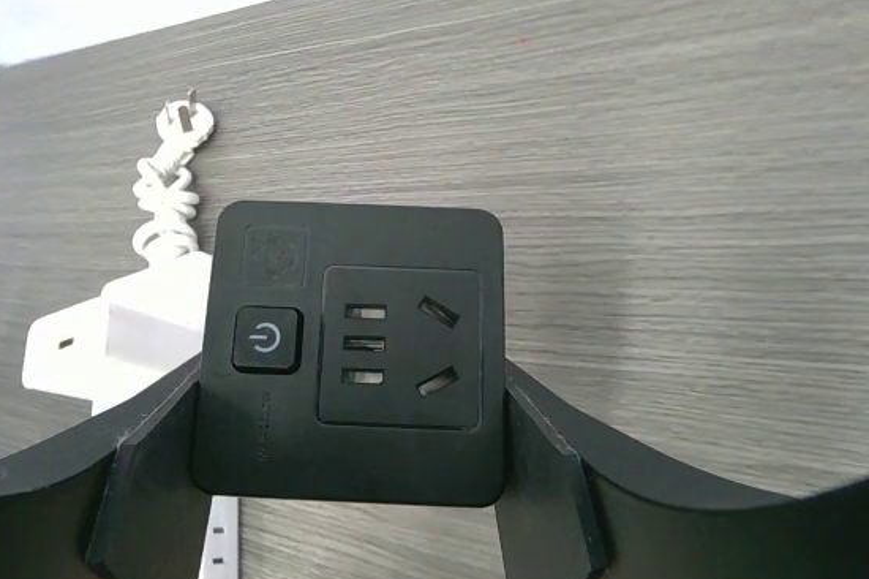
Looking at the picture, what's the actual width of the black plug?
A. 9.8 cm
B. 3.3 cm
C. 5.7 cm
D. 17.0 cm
C. 5.7 cm
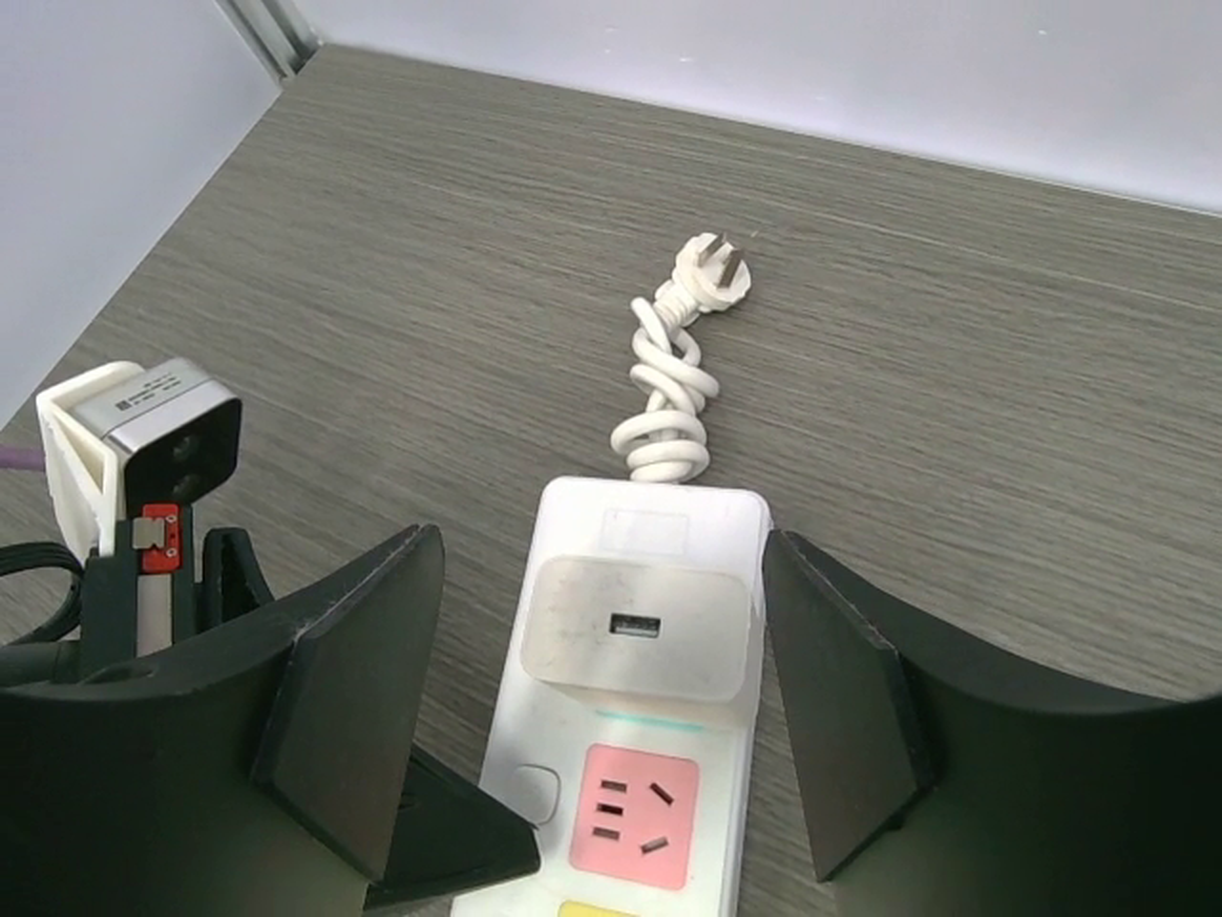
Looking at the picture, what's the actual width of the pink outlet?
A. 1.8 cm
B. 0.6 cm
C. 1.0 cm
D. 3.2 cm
D. 3.2 cm
